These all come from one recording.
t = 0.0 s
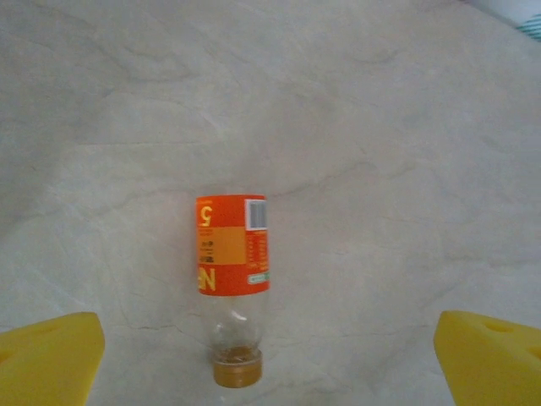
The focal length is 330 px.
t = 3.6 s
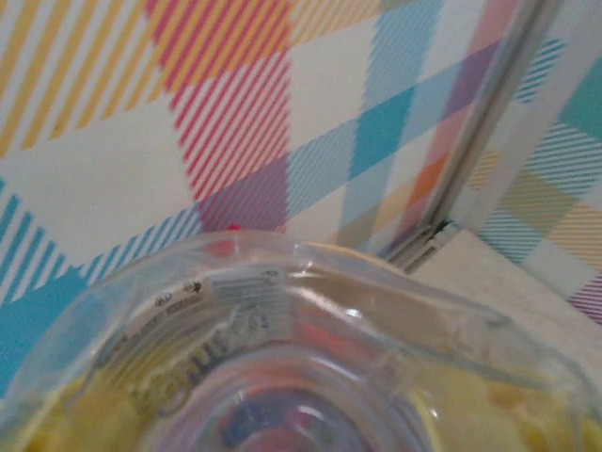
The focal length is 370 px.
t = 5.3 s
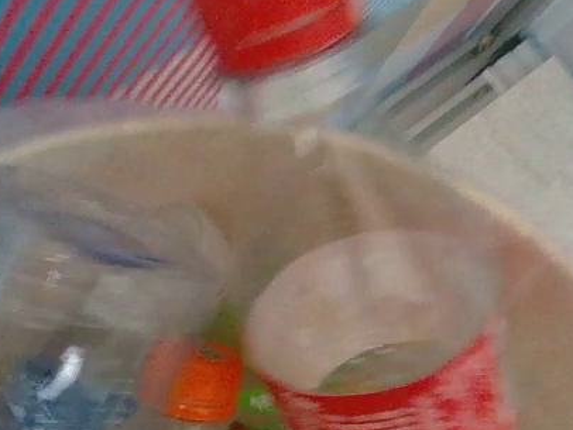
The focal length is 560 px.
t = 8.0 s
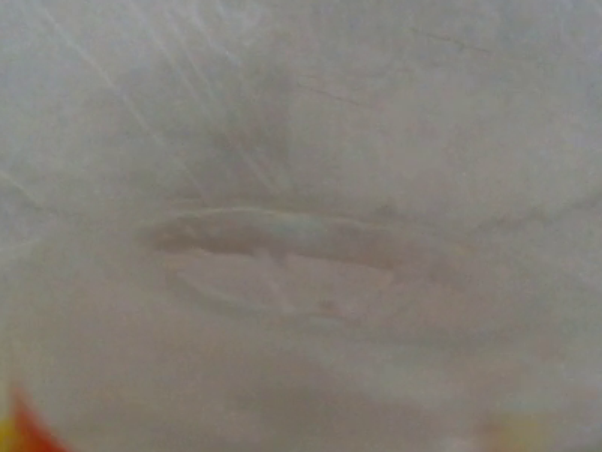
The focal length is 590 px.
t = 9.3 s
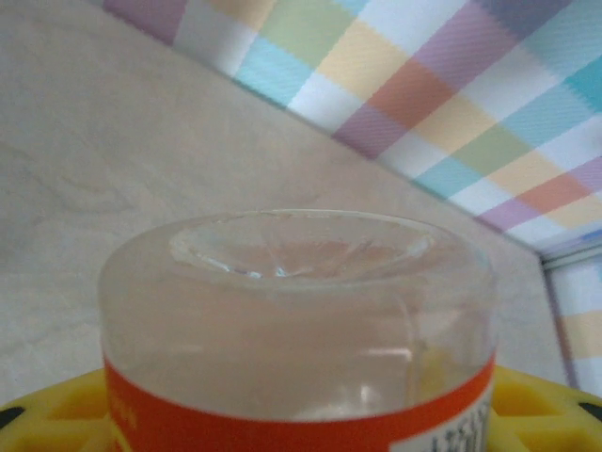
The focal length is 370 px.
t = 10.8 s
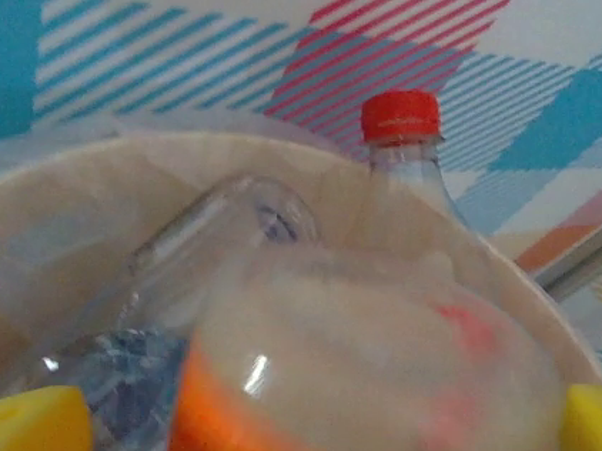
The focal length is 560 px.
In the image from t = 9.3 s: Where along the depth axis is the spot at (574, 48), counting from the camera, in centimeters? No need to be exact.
about 43 centimetres

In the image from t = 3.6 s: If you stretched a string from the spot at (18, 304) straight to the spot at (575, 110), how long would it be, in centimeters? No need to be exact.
about 61 centimetres

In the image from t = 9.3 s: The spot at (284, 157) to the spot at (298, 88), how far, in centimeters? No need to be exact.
about 10 centimetres

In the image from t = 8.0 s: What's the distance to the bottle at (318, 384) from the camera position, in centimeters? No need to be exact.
about 10 centimetres

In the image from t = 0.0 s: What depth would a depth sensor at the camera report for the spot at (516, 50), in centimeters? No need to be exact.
about 46 centimetres

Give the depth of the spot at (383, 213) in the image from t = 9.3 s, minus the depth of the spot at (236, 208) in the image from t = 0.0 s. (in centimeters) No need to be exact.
33 centimetres

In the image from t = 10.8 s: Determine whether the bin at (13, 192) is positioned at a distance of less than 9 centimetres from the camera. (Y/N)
N

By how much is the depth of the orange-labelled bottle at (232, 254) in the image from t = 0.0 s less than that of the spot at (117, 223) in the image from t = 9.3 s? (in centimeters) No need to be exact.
11 centimetres

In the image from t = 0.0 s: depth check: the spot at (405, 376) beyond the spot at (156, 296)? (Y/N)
Y

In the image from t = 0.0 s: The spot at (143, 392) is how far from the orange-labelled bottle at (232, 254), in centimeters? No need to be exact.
about 14 centimetres

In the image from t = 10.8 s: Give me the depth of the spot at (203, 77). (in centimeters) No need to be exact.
about 21 centimetres

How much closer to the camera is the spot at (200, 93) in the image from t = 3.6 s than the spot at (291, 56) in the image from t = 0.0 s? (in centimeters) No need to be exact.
14 centimetres

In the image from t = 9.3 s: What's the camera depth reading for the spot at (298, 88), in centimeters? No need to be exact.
about 52 centimetres

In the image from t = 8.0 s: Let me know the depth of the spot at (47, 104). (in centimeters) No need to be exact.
about 8 centimetres

